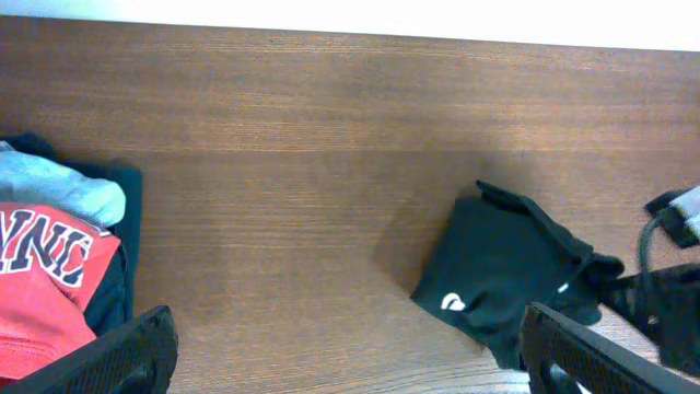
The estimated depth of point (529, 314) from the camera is 91 millimeters.
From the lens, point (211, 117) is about 379 millimeters away.
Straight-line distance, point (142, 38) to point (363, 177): 284 millimeters.
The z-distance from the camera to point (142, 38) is 383 millimeters.
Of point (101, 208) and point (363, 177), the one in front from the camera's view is point (101, 208).
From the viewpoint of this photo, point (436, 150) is 412 millimeters away.
